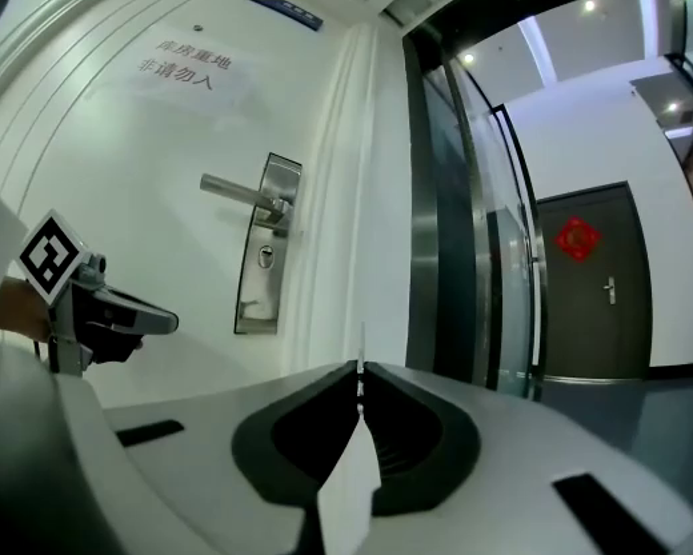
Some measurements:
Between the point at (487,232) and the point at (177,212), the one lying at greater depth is the point at (487,232).
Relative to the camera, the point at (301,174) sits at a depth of 37.5 centimeters.
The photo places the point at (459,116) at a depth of 45.9 centimeters.
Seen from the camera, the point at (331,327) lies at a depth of 34.7 centimeters.
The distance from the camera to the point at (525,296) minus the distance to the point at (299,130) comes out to 31.5 centimeters.
